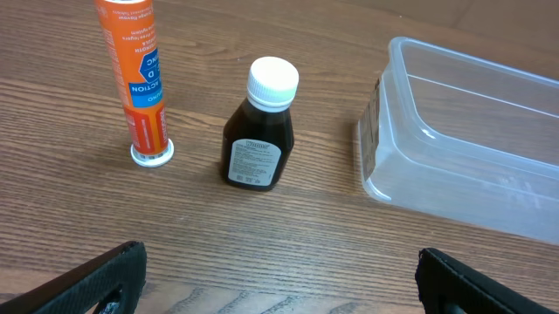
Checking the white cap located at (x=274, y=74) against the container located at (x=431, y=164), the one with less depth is the white cap.
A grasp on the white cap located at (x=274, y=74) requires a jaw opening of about 29 mm.
